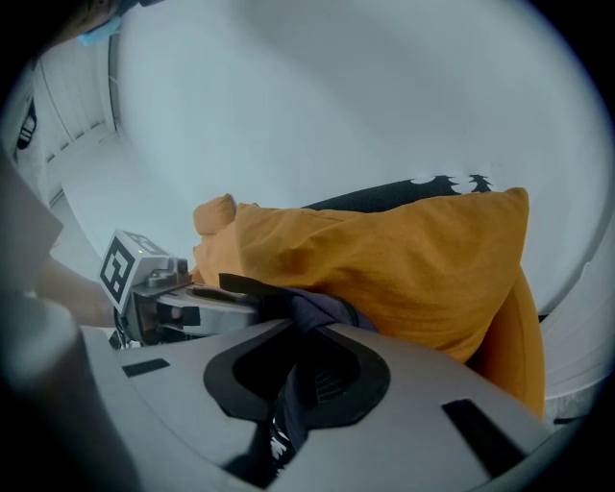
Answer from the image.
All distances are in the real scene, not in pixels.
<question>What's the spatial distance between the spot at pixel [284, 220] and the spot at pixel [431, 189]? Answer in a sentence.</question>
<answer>I'd say 0.265 m.</answer>
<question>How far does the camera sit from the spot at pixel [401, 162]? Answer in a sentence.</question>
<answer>The depth is 0.228 m.</answer>
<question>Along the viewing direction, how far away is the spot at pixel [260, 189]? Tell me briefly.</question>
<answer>Maybe 0.462 m.</answer>
